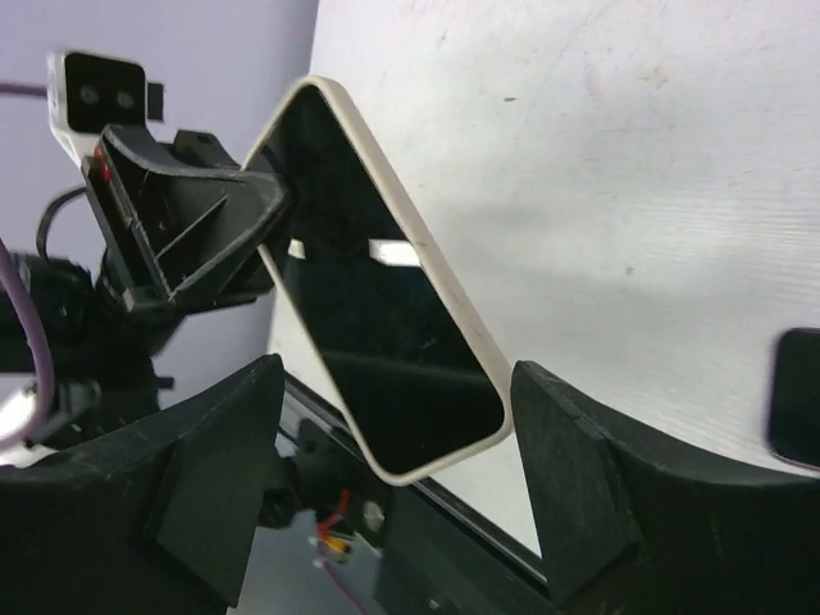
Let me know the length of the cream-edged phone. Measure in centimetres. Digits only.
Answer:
15.0
